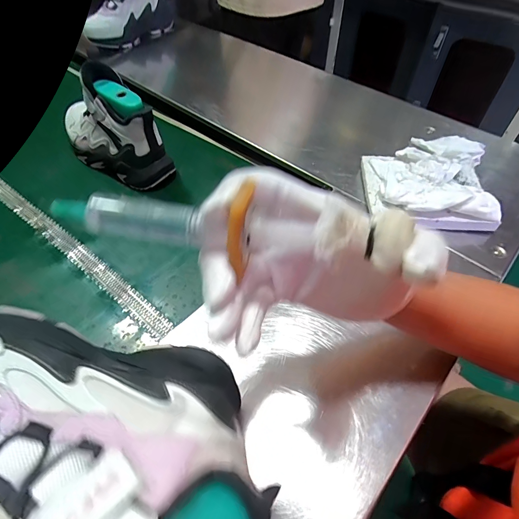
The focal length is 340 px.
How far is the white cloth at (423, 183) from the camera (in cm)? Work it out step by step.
Edge pixels: (365, 202), (499, 202)
Real size parallel to the image plane: about 19.2 cm
Apparent size = 499 - 365 = 134 px
Distance = focal length * real size / apparent size = 340 * 19.2 / 134 = 48.7 cm
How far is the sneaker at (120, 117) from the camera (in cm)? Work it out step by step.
Edge pixels: (79, 77), (175, 174)
Real size parallel to the image plane: about 21.0 cm
Apparent size = sqrt((175 - 79)^2 + (174 - 77)^2) = 136 px
Distance = focal length * real size / apparent size = 340 * 21.0 / 136 = 52.5 cm
